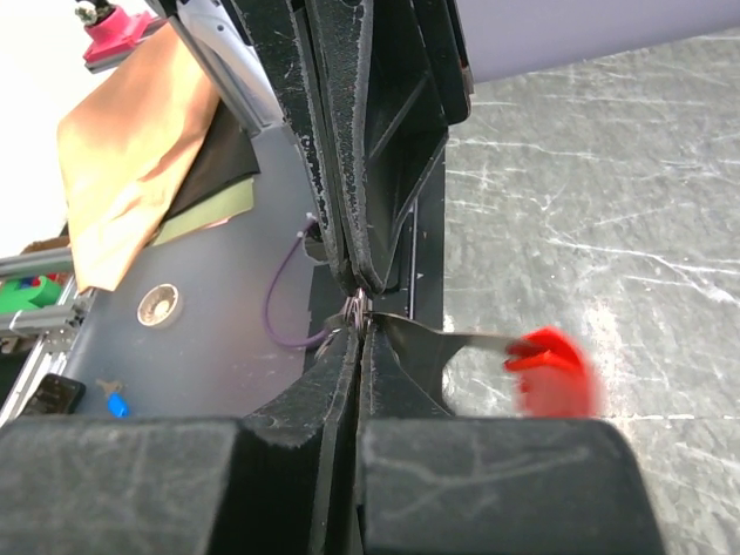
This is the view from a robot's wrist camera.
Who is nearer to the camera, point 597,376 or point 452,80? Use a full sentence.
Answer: Of point 597,376 and point 452,80, the one in front from the camera's view is point 452,80.
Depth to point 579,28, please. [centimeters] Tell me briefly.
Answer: Along the camera's viewing axis, point 579,28 is 64.1 centimetres out.
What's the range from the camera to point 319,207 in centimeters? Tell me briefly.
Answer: In camera coordinates, point 319,207 has a depth of 12.9 centimetres.
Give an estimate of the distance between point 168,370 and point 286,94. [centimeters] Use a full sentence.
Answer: A straight line from point 168,370 to point 286,94 would be 53.9 centimetres long.
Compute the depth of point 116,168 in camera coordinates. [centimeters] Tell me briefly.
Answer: Point 116,168 has a depth from the camera of 77.1 centimetres.
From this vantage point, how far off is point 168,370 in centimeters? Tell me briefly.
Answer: Judging by eye, point 168,370 is 58.5 centimetres from the camera.
